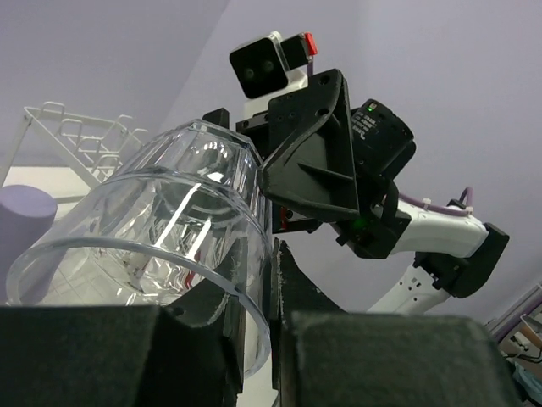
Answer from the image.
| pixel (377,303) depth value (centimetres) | 56.8 |
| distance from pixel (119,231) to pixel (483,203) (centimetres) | 82.3 |
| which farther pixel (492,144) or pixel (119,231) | pixel (492,144) |
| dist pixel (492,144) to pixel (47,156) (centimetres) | 100.9 |
